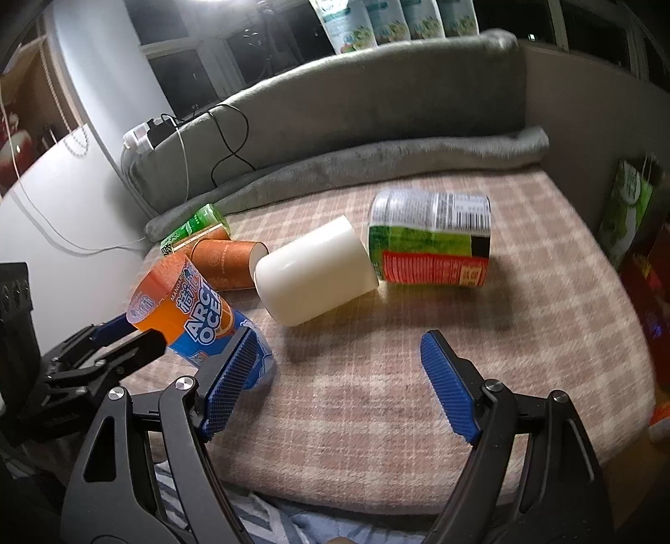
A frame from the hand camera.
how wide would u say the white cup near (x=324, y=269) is 65 millimetres
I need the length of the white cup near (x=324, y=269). 93 millimetres
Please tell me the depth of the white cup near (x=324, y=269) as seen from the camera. 200 millimetres
